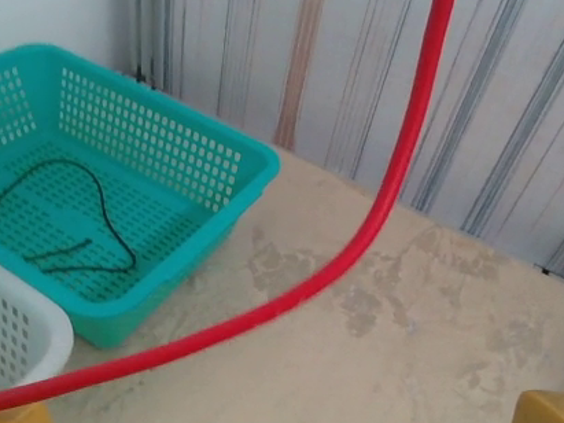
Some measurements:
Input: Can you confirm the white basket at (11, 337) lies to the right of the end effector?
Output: No
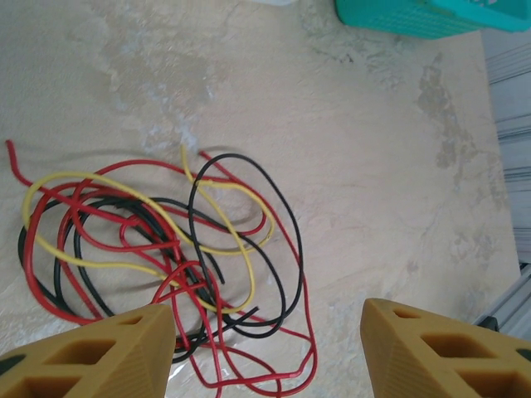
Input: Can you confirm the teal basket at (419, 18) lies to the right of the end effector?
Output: Yes
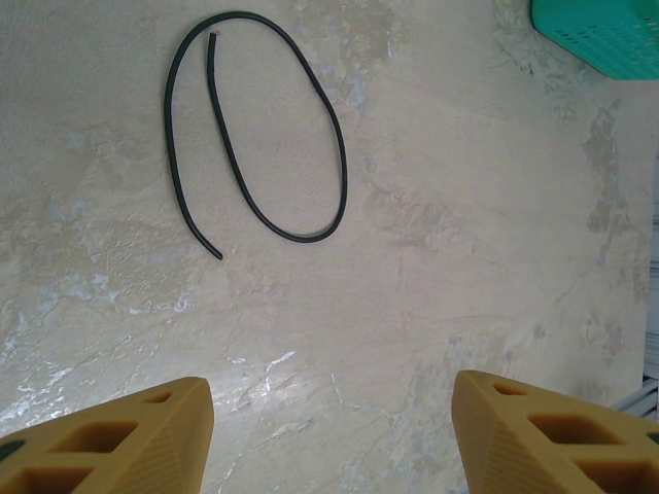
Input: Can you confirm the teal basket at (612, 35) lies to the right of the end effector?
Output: Yes
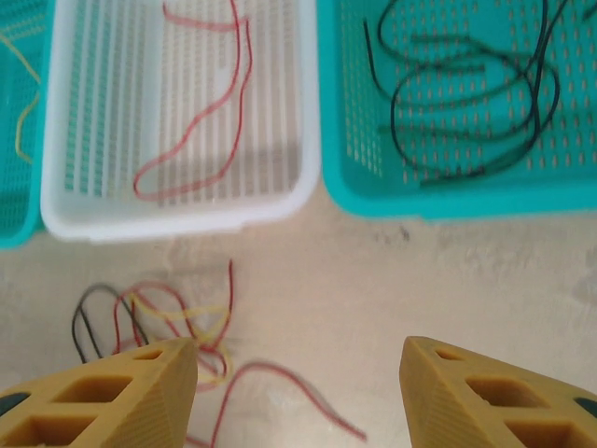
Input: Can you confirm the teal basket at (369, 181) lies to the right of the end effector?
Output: Yes
